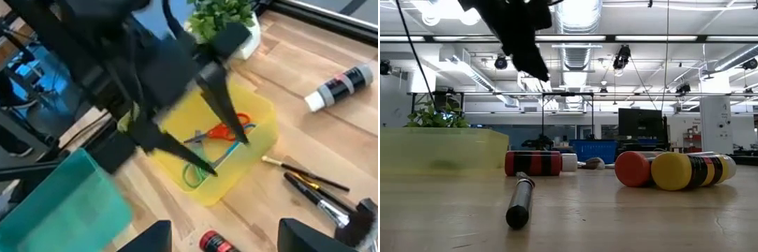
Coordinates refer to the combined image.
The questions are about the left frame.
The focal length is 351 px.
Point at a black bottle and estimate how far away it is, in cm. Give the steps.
Location: (342, 87)
Edges: (308, 104), (370, 70)
Span in pixels = √((370 - 308)² + (104 - 70)²) = 71 px
Real span ≈ 9.9 cm
Distance = focal length × real span / span in pixels = 351 × 9.9 / 71 = 48.9 cm
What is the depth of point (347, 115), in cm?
52.2
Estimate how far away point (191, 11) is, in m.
0.617
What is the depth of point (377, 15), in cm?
167.2
